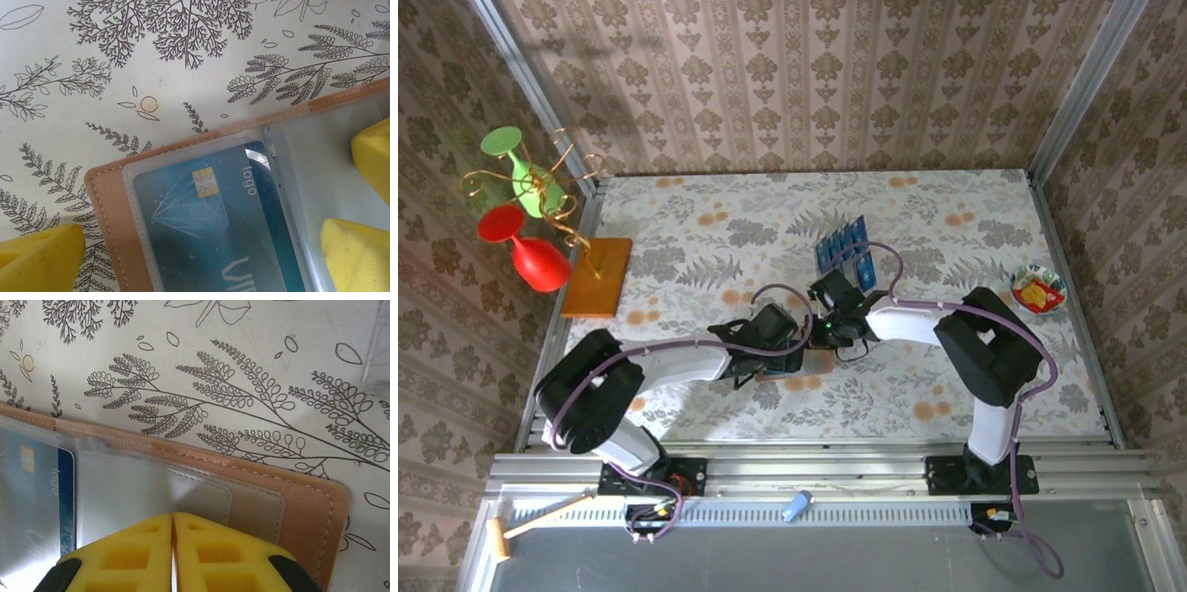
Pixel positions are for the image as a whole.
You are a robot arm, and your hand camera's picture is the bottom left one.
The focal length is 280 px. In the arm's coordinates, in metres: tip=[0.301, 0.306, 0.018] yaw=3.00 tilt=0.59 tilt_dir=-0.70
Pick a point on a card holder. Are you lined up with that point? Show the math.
Card holder: at (155, 446)
Spot straight below the gripper: (180, 520)
Gap right in the image ≈ -0.009 m
Gap up in the image ≈ 0.026 m
Image right, in the arm's axes = (cos(yaw), sin(yaw)) = (cos(3.00), sin(3.00)) = (-0.990, 0.141)
Image up, in the arm's axes = (-sin(yaw), cos(yaw)) = (-0.141, -0.990)
Move = gap right × image right + gap up × image up = -0.009 × (-0.990, 0.141) + 0.026 × (-0.141, -0.990) = (0.005, -0.027) m
Target = tip + move = (0.301, 0.306) + (0.005, -0.027) = (0.306, 0.279) m
Distance to move = √(0.005² + (-0.027)²) = 0.027 m
Lined up (within 0.02 m)? 0.027 ≥ 0.02, so no
